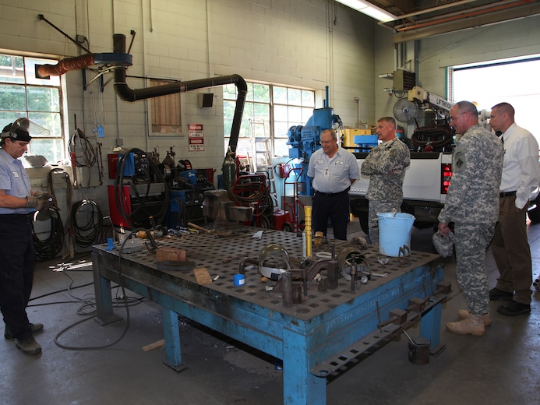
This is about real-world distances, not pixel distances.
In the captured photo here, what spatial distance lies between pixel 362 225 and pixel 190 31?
153 inches

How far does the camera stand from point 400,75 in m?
8.59

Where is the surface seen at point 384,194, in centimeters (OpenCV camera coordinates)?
(103, -7, 387)

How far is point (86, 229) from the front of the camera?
5.42m

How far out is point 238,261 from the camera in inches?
96.9

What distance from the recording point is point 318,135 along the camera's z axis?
24.0 feet

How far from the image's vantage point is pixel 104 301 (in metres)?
3.14

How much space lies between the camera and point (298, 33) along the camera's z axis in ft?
27.3

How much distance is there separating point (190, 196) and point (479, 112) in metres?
4.78

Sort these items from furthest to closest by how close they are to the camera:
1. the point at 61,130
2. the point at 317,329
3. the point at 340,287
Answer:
1. the point at 61,130
2. the point at 340,287
3. the point at 317,329

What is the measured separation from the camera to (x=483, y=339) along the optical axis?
284 centimetres

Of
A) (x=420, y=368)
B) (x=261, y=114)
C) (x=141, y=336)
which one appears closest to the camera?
(x=420, y=368)

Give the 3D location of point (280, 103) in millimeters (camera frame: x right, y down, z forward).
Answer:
(215, -1951, 8497)

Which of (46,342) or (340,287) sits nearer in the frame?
(340,287)

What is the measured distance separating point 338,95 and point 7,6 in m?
6.40

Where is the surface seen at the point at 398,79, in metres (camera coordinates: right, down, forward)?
(2.56, -2.45, 8.61)

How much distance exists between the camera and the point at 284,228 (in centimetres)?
597

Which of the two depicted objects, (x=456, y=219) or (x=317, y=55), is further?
(x=317, y=55)

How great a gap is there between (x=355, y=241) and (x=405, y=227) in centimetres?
44

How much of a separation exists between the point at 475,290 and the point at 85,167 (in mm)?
4674

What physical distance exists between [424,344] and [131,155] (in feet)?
13.6

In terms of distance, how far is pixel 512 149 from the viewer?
129 inches

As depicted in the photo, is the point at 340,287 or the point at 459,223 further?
the point at 459,223
